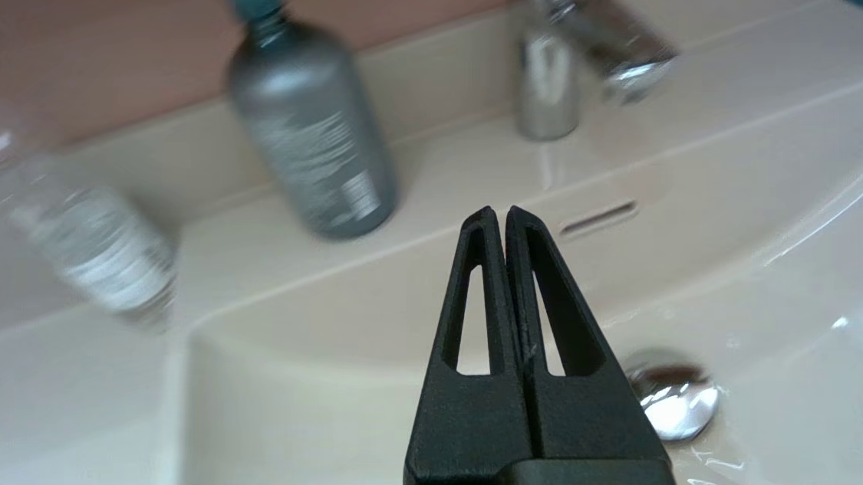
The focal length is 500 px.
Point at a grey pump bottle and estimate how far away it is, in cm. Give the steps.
Position in the image: (298, 95)
Opposite edges: (241, 117), (357, 73)
Span in pixels = sqrt((357 - 241)^2 + (117 - 73)^2) = 124 px
Physical span: about 7.2 cm
Distance from the camera = focal length * physical span / span in pixels = 500 * 7.2 / 124 = 29.0 cm
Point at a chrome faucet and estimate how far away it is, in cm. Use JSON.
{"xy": [625, 49], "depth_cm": 23.9}
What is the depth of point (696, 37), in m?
0.431
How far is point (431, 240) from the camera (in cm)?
36.4
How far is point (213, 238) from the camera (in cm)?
41.0
